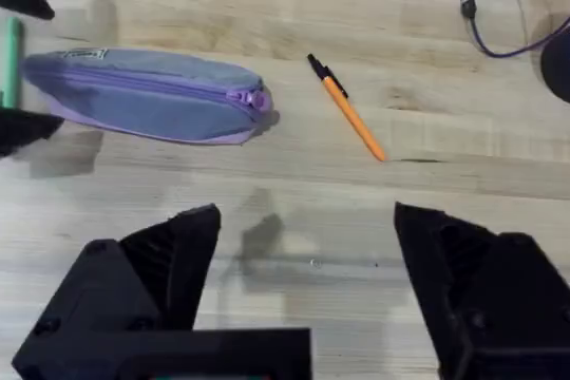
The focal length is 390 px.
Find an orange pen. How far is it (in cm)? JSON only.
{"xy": [331, 83], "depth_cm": 43.2}
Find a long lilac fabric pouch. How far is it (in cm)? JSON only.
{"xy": [159, 95], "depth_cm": 33.5}
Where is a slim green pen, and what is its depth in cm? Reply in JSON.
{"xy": [10, 89], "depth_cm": 39.7}
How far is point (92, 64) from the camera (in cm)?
32.8
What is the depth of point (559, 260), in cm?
44.4
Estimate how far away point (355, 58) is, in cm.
44.8
